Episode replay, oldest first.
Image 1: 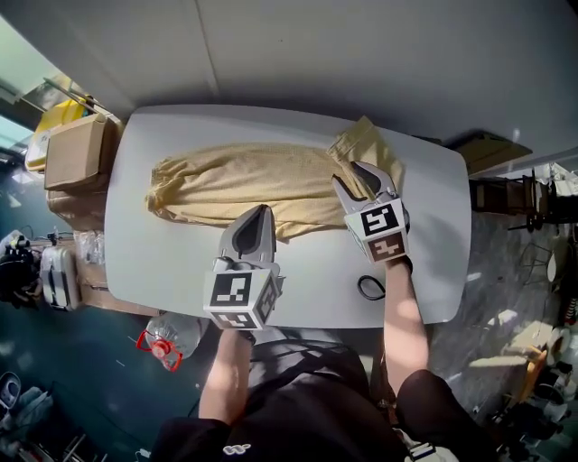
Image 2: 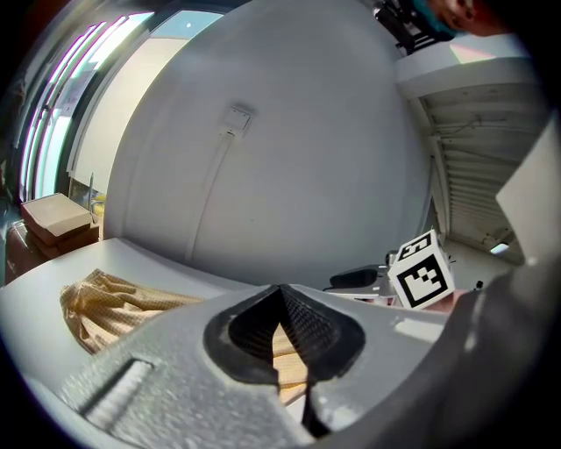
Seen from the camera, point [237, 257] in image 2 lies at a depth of 0.472 m.
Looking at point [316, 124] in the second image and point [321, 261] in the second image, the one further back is point [321, 261] in the second image.
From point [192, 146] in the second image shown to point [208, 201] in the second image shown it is 0.191 m.
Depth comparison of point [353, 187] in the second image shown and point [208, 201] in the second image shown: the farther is point [353, 187] in the second image shown.
